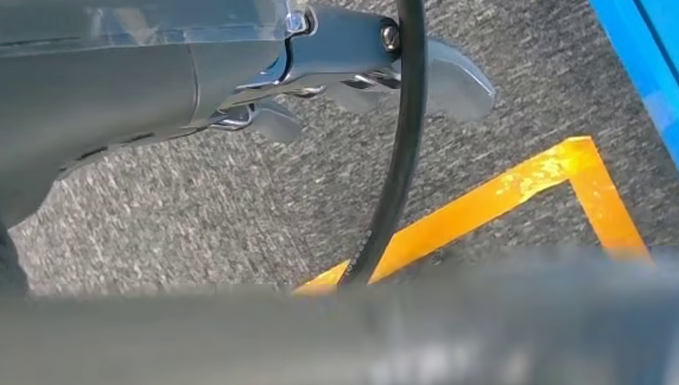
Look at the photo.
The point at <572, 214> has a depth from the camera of 0.668 metres.
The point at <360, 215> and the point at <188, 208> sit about 0.263 metres from each other.
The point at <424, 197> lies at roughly 0.707 metres from the camera.
